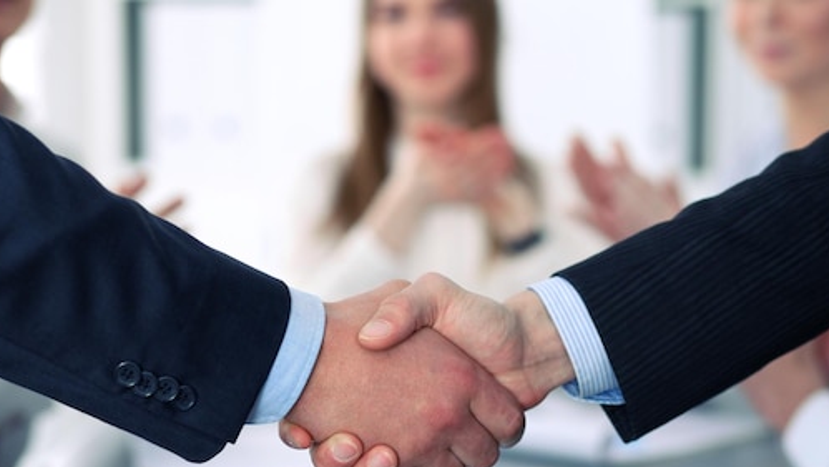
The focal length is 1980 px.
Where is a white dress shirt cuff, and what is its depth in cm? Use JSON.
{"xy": [291, 359], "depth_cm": 124.9}
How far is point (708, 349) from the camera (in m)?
1.251
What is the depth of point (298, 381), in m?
1.253
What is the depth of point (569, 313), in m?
1.291
